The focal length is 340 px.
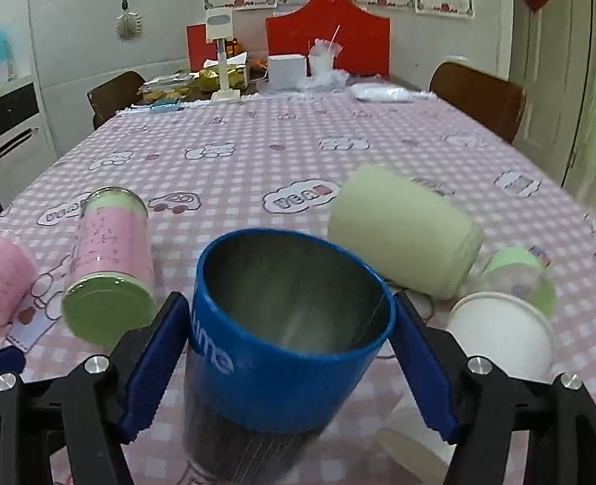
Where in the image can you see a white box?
[285, 70]

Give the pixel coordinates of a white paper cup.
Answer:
[502,335]

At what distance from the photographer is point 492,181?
402 millimetres

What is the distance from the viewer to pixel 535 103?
68.37 inches

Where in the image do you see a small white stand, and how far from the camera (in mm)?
(221,63), 732 mm

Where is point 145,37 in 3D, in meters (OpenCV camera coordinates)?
(-0.591, -0.780, 1.058)

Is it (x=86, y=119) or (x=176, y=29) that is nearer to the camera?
(x=176, y=29)

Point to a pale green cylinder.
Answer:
(402, 229)

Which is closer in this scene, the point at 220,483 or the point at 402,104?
the point at 220,483

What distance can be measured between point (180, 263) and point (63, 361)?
0.443ft

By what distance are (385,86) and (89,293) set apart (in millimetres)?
763

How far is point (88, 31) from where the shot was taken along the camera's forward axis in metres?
1.002

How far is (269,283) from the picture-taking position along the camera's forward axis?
141 mm

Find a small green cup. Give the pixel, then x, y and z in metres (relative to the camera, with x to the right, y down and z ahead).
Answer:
(519, 271), at (0.145, 0.022, 0.191)

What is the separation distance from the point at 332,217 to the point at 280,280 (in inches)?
4.73

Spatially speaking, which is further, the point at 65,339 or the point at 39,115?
the point at 39,115

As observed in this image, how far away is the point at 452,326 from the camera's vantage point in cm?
16.9

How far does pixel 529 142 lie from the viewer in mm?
1893

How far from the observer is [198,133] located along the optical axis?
0.574 meters

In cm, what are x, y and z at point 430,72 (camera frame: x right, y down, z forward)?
(55.6, -68.6, 121.2)

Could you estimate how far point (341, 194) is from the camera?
247 mm

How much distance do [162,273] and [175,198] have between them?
131 mm
